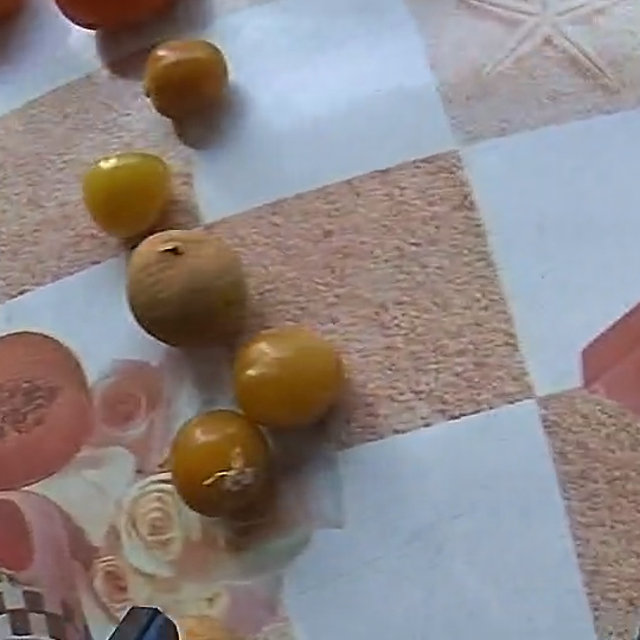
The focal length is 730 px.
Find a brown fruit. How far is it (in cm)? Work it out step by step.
Pixel: (183, 274)
Edge pixels: (186, 230), (186, 345)
Size in pixels = 345 - 230 = 115 px
Actual size: about 2.5 cm
Distance from the camera = focal length * actual size / size in pixels = 730 * 2.5 / 115 = 15.9 cm
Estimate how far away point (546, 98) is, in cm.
16.8
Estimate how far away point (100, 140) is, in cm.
17.8
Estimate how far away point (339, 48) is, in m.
0.174
